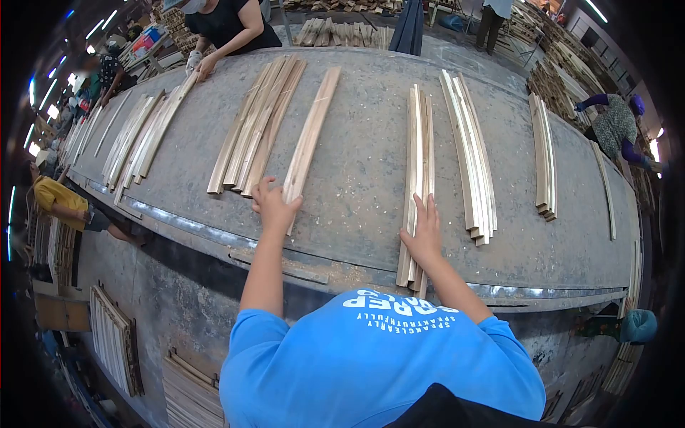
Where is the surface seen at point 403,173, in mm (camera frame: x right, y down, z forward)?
(170, -110, 577)

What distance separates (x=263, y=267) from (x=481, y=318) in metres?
0.442

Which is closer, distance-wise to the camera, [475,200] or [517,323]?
[475,200]

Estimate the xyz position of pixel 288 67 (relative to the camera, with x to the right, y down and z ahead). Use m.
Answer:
(-0.205, -0.560, 0.687)

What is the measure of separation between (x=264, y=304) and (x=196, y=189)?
48.4 centimetres

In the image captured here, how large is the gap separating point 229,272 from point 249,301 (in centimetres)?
112.6

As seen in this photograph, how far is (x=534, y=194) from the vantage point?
55.0 centimetres

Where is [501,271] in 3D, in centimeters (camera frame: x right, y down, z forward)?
(46.5, 17.0, 49.9)

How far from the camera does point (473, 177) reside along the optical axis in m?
0.519

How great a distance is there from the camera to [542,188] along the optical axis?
0.514 meters

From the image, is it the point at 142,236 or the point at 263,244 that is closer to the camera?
the point at 263,244

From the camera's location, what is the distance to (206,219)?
1.905 ft

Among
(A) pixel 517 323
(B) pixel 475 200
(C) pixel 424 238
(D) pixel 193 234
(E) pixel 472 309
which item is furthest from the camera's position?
(A) pixel 517 323

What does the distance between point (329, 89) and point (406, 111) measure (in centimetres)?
26.0

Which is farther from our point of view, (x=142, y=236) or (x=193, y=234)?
(x=142, y=236)

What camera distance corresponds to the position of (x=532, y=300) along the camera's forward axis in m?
0.460

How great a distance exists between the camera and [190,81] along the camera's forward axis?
70.0 cm

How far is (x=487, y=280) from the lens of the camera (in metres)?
0.496

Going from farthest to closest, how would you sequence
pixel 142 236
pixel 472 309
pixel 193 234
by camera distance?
pixel 142 236 > pixel 193 234 > pixel 472 309

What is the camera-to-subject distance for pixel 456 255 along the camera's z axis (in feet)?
1.698

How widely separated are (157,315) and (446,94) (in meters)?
2.488

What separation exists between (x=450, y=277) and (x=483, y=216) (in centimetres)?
21.7

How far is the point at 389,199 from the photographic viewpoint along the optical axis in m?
0.561
